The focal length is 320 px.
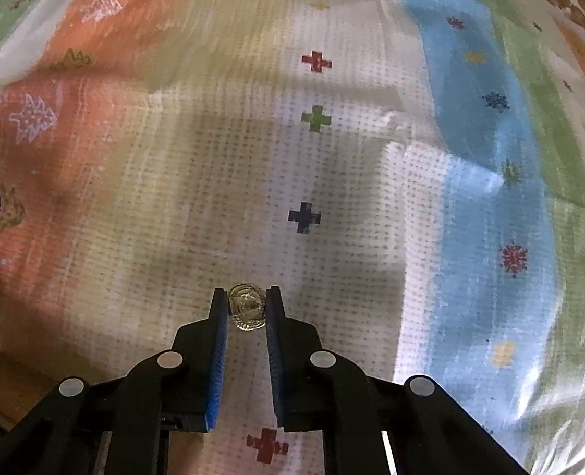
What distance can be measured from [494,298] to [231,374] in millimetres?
154

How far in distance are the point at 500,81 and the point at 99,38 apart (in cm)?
33.1

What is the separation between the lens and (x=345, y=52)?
0.192 metres

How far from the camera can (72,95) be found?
158mm

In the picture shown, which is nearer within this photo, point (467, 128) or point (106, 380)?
point (106, 380)

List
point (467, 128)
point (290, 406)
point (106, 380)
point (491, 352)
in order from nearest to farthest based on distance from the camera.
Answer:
point (290, 406) → point (106, 380) → point (491, 352) → point (467, 128)

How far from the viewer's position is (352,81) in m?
0.187

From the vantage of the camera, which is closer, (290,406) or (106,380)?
(290,406)

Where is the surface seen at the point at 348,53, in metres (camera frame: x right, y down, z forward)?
(0.042, -0.124, 0.192)

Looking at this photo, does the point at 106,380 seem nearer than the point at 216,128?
Yes

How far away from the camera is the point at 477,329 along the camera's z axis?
158 mm

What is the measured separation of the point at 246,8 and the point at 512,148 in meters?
0.222

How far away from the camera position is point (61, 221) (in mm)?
148

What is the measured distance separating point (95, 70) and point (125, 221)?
119 mm

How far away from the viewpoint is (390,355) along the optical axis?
14.3 cm

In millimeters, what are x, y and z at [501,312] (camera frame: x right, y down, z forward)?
(128, 46, 162)

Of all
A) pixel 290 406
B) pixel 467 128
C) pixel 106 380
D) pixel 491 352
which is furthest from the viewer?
pixel 467 128

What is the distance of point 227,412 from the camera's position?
0.135 m

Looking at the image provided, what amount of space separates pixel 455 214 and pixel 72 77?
260 mm

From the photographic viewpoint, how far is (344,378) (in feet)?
0.243

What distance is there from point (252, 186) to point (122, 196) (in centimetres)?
7.1

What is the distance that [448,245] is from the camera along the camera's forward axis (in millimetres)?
167

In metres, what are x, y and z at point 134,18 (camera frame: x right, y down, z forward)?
(-0.121, -0.176, 0.190)
